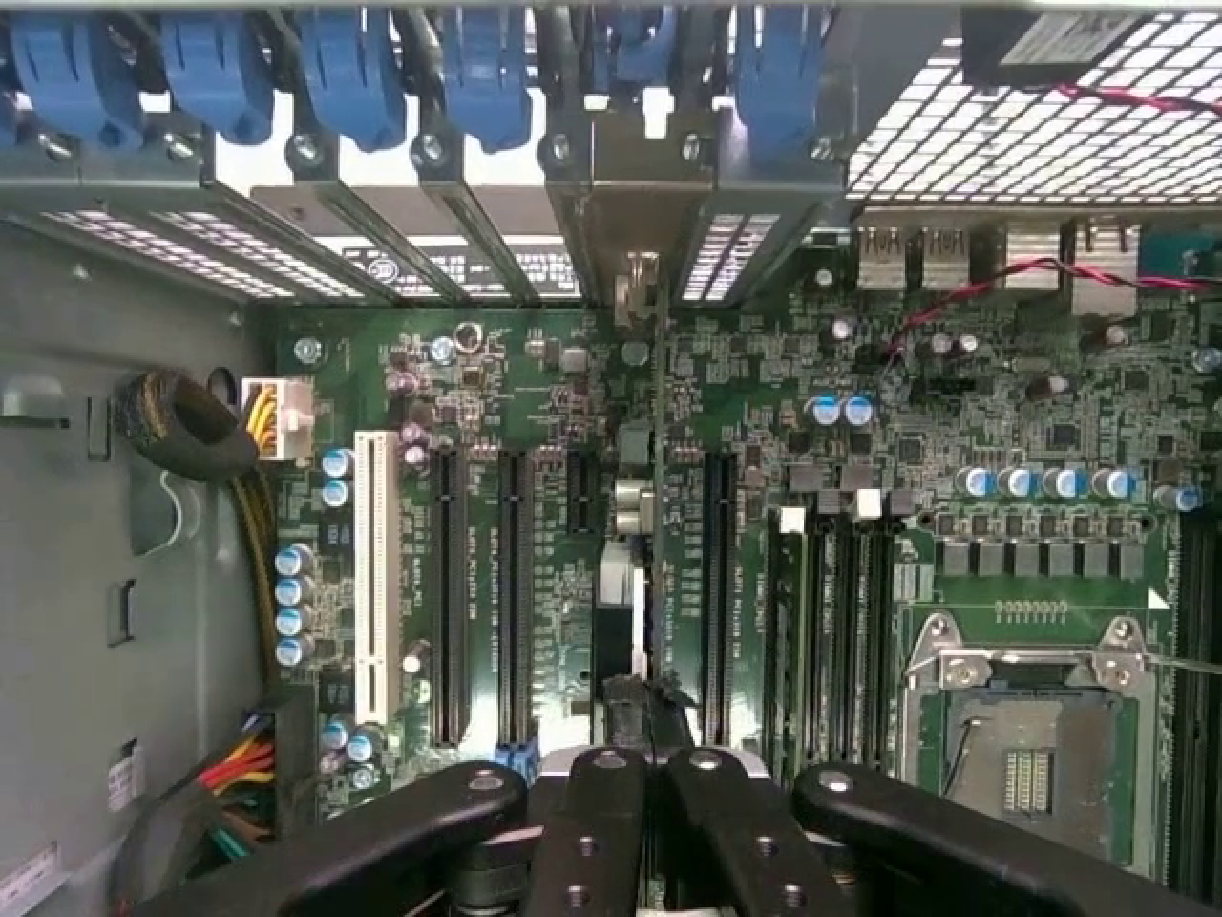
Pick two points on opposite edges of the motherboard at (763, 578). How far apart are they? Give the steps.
Actual size ≈ 27.1 cm
Edges: (279, 571), (1178, 585)
Apparent size = √((1178 - 279)² + (585 - 571)²) = 899 px
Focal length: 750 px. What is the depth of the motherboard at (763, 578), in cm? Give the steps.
Distance from the camera = focal length · actual size / apparent size = 750 · 27.1 / 899 = 22.6 cm
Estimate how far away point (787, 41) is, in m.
0.10
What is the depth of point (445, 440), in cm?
23.0
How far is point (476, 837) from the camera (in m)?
0.09
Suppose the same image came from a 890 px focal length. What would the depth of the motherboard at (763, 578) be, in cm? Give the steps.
Distance from the camera = focal length · actual size / apparent size = 890 · 27.1 / 899 = 26.8 cm
